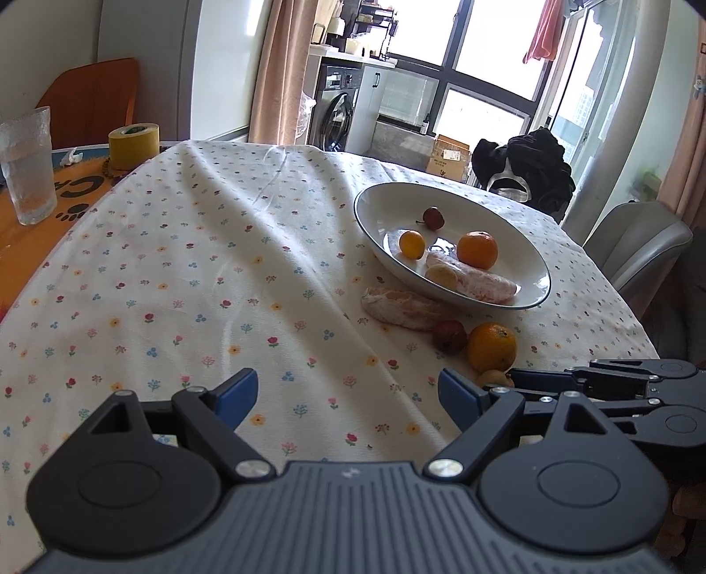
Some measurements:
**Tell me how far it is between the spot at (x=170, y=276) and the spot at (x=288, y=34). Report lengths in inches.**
44.1 inches.

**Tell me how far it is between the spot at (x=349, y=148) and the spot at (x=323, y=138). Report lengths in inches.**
23.9 inches.

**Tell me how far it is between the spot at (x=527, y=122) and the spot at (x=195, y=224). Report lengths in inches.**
112.0 inches.

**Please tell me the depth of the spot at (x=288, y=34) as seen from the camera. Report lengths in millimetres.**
878 millimetres.

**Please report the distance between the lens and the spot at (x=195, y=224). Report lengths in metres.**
0.284 metres.

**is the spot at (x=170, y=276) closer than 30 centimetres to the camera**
Yes.

